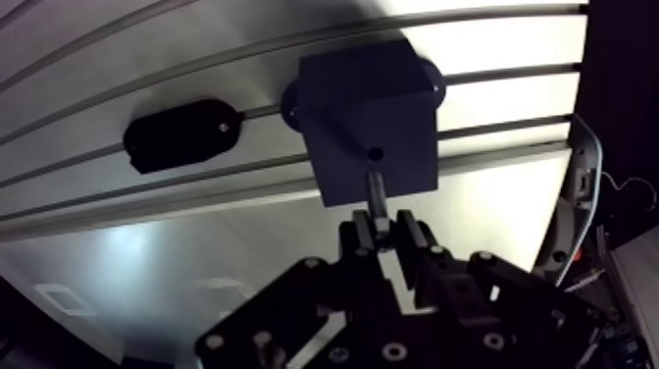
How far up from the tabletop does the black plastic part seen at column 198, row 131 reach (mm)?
28mm.
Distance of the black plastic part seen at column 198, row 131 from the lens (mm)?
269mm.
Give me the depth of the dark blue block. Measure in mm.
193mm.
